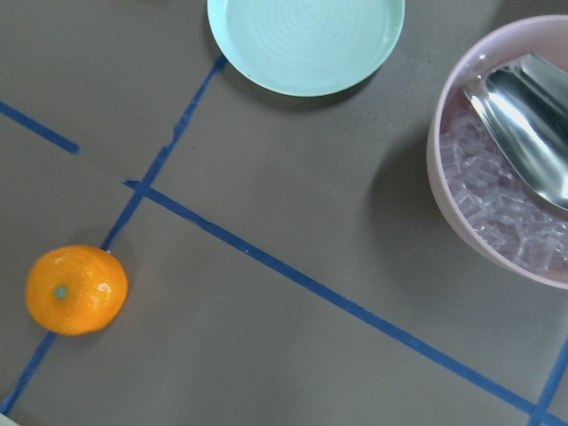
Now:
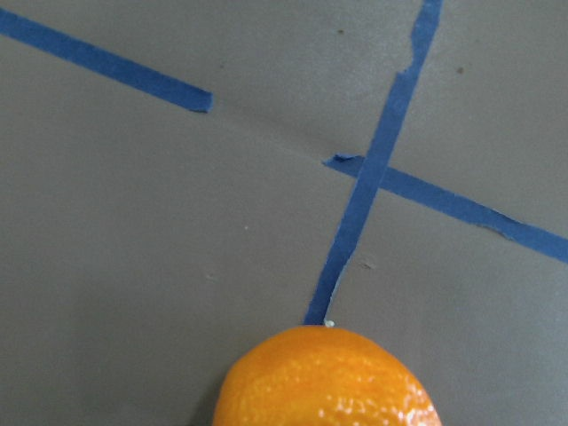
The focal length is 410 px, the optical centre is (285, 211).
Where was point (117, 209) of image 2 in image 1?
[32, 190]
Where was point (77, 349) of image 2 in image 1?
[6, 244]
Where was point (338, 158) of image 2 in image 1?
[129, 181]
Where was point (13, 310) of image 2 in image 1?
out of view
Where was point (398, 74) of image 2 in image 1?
[163, 146]
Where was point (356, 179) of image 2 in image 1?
[134, 191]
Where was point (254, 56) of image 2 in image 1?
[101, 132]
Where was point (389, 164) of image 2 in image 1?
[150, 186]
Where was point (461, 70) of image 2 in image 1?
[193, 147]
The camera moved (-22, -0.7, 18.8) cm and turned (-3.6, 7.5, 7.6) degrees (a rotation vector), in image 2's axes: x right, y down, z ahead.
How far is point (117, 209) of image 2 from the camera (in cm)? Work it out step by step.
Match in image 1: (32, 190)
Lens distortion: small
With the camera's turn undone = (32, 190) rotated by (3.6, -7.5, -7.6) degrees = (-52, 202)
Disparity in x = -52 − 117 = -169 px
Pixels from centre = -52 − 285 = -337 px
Depth = (focal length × move right − pixels from centre × move ahead) / disparity = (410 × (-22) − (-337) × 18.8) / (-169) = (-9020 − (-6335.6)) / (-169) = -2684.4 / (-169) = 15.9 cm
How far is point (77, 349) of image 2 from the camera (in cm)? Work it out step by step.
Match in image 1: (6, 244)
Lens distortion: small
With the camera's turn undone = (6, 244) rotated by (3.6, -7.5, -7.6) degrees = (-72, 264)
Disparity in x = -72 − 77 = -149 px
Pixels from centre = -72 − 285 = -357 px
Depth = (focal length × move right − pixels from centre × move ahead) / disparity = (410 × (-22) − (-357) × 18.8) / (-149) = (-9020 − (-6711.6)) / (-149) = -2308.4 / (-149) = 15.5 cm
